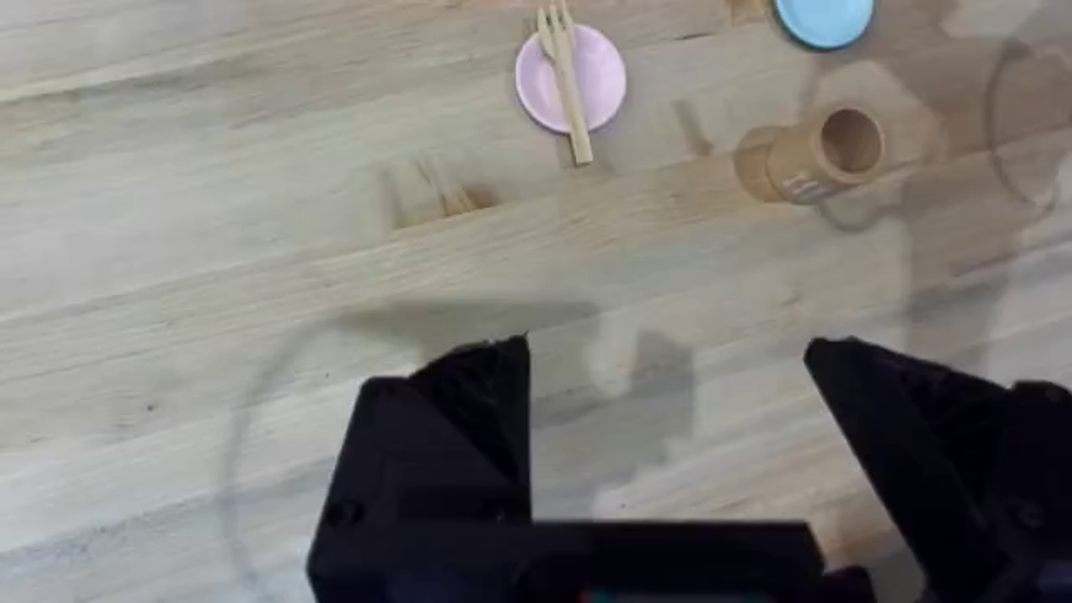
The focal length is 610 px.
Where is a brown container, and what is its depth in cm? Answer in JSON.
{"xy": [824, 159], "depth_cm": 39.9}
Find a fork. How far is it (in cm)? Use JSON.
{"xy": [553, 34], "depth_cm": 42.9}
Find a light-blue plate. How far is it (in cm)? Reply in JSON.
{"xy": [824, 24], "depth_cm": 46.3}
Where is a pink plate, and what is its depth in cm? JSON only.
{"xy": [597, 59], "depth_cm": 43.5}
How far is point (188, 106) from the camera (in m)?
0.401
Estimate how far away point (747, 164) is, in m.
0.455
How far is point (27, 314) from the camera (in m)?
0.380
